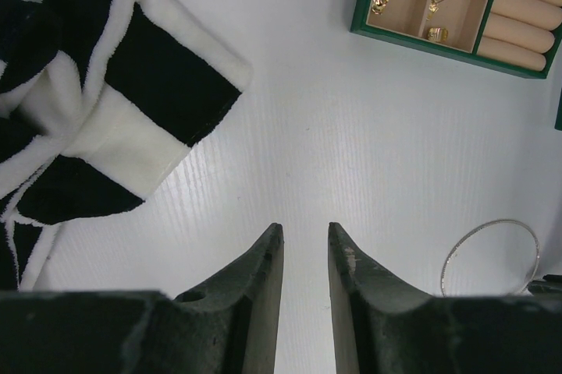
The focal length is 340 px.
> In a list sorted by decreasing x-coordinate, would an object exactly at the image centre come after or before the cloth near column 109, row 83?
Before
> Is the right half of the image free of the part of the box near column 401, row 26?
No
